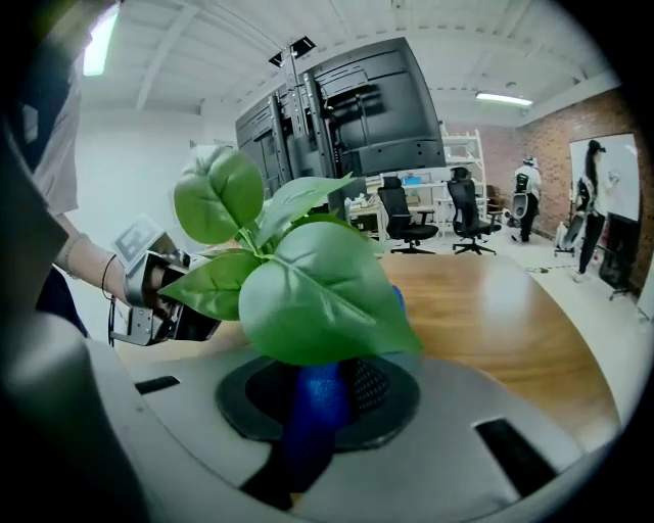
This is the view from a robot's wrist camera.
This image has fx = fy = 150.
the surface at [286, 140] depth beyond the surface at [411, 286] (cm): 40.2
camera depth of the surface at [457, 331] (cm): 14.0
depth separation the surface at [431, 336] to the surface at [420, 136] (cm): 28.2
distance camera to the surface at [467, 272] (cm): 23.8
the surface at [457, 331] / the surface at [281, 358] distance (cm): 19.6
